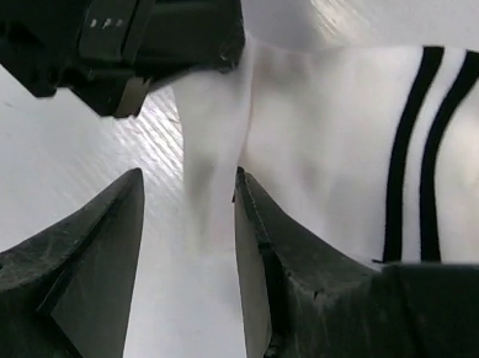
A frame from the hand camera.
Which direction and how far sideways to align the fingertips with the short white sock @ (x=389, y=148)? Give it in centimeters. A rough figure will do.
Right: 7 centimeters
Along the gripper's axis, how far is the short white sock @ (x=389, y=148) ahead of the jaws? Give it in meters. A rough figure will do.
~0.03 meters
